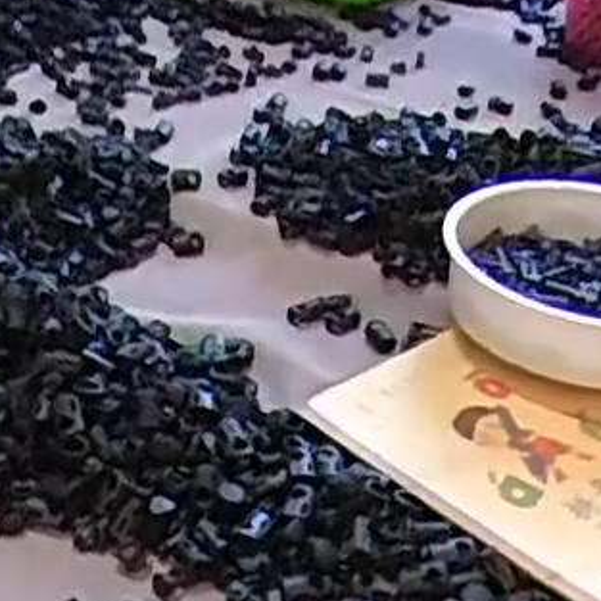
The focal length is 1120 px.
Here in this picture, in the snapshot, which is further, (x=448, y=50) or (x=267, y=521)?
(x=448, y=50)

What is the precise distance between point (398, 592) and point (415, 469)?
73 mm

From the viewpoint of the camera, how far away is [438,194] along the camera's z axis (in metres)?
0.685

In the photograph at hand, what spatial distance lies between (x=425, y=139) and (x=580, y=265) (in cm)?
14.9

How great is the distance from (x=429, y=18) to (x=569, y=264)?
54.7cm

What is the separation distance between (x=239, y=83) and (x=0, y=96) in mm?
188

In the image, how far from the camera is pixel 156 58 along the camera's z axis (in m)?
0.935

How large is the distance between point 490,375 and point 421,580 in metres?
0.157

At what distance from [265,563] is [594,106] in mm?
620

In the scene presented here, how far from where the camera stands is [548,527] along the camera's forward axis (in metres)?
0.491

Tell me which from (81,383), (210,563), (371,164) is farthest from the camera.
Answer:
(371,164)

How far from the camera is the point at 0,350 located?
0.537 m

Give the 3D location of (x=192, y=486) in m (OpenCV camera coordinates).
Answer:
(-0.046, 0.080, 0.476)

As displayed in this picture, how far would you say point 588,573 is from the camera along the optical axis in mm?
465

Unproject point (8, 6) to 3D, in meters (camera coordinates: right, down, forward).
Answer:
(-0.243, -0.244, 0.927)

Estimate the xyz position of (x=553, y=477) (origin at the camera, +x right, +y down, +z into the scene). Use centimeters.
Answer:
(11.8, 8.2, 52.0)

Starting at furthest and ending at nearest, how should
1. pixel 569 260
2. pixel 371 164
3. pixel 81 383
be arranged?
1. pixel 371 164
2. pixel 569 260
3. pixel 81 383

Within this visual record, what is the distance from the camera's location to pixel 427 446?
1.734 ft

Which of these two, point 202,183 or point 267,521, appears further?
point 202,183

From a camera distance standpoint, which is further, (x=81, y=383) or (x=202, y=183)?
(x=202, y=183)

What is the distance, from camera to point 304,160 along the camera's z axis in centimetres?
72.3

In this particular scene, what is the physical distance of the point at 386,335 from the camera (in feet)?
2.052

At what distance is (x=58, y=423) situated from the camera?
1.610 feet
